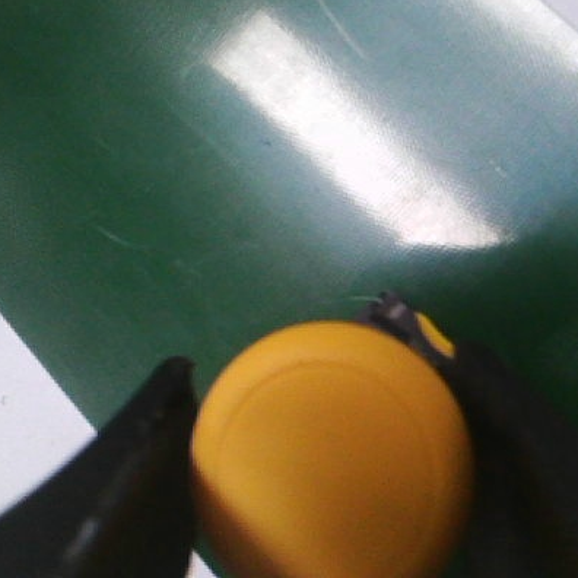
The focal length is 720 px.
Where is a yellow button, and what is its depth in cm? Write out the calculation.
Location: (330, 448)
Edges: (193, 449), (472, 449)
Apparent size = 472 - 193 = 279 px
Physical size: about 3.7 cm
Depth = focal length * physical size / apparent size = 720 * 3.7 / 279 = 9.5 cm
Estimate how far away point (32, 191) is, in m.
0.19
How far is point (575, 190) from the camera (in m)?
0.16
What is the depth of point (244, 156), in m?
0.18
